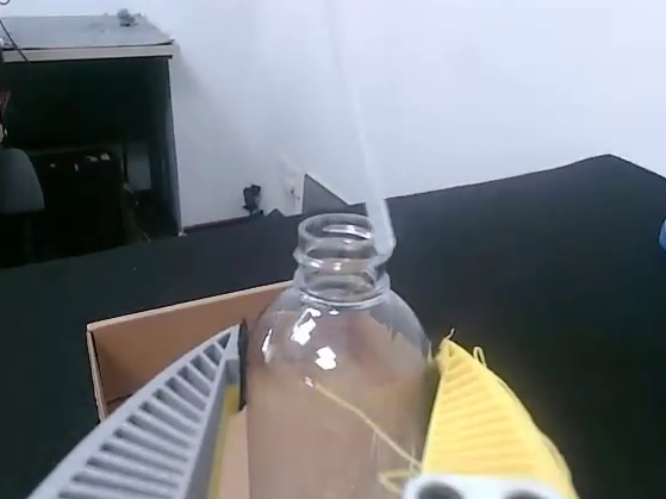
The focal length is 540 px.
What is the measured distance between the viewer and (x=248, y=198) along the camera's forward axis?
1.55 metres

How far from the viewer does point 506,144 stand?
788mm

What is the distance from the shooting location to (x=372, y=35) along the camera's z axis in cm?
97.8

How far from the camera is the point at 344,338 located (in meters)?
0.11

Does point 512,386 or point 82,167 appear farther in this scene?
point 82,167

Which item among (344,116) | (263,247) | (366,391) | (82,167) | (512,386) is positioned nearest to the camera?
(366,391)

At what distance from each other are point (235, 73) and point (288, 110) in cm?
21.9

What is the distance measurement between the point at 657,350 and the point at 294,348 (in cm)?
35.9

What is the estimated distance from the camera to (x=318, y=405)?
0.11 metres

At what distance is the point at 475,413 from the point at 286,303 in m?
0.04

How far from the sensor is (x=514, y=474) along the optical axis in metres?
0.09

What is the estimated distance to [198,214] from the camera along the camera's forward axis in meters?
1.55

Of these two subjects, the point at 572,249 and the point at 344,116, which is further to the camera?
the point at 344,116

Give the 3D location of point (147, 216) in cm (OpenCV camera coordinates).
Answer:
(-55.9, -10.0, 161.1)

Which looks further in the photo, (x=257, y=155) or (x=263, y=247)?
(x=257, y=155)

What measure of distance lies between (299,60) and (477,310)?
3.065ft

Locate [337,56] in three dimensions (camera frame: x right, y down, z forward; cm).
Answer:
(0.9, -38.5, 108.3)

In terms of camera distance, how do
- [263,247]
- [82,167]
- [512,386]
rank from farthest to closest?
[82,167], [263,247], [512,386]

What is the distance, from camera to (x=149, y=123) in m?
1.45

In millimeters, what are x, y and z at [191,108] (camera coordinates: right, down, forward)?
(-372, -369, 1409)

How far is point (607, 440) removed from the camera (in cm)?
30.7

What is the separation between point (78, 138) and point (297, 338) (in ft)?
4.77

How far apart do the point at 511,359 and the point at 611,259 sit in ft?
0.65
